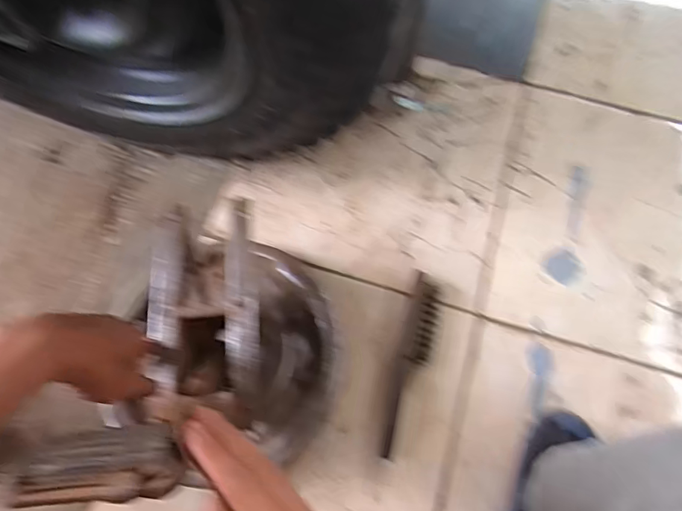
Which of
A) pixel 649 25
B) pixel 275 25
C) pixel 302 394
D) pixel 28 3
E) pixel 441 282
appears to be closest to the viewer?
pixel 275 25

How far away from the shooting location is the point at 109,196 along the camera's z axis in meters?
0.723

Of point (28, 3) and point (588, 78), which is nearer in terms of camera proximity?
point (28, 3)

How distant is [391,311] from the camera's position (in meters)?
0.652

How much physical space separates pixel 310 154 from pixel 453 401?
0.415 m

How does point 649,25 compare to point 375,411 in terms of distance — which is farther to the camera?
point 649,25

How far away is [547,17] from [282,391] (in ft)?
2.443

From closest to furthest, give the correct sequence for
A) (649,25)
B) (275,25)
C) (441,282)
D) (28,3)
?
(275,25) → (28,3) → (441,282) → (649,25)

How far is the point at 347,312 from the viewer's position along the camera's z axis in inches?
25.91

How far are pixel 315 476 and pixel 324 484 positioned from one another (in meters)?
0.014

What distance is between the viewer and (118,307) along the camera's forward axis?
25.39 inches

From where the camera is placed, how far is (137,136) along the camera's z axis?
67.7 cm

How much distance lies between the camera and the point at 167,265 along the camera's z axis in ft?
1.708

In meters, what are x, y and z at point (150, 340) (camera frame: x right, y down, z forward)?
(-0.192, 0.086, 0.491)

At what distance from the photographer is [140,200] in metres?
0.718

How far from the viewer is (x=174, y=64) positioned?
562mm

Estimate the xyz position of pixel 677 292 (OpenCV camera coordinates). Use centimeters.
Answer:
(46.2, 5.1, 66.6)

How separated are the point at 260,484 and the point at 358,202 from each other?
50.6 centimetres

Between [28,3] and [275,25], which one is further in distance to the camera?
[28,3]

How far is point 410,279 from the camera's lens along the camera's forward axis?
2.165 feet

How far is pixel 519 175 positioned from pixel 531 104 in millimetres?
126

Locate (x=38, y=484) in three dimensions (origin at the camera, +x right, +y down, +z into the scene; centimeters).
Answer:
(-15.6, 11.8, 25.0)

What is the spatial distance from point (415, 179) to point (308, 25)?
38.3 cm
